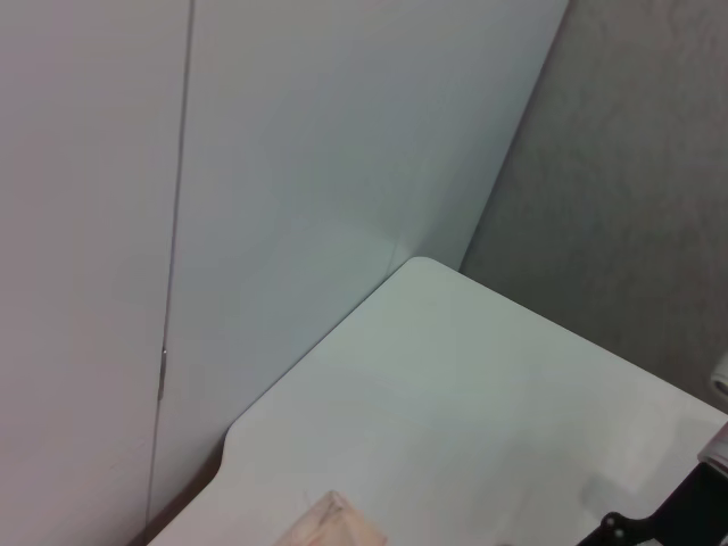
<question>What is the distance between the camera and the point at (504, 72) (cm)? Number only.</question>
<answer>82.5</answer>
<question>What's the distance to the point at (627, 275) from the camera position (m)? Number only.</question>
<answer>1.076</answer>
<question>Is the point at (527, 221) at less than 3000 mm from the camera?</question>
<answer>Yep.</answer>
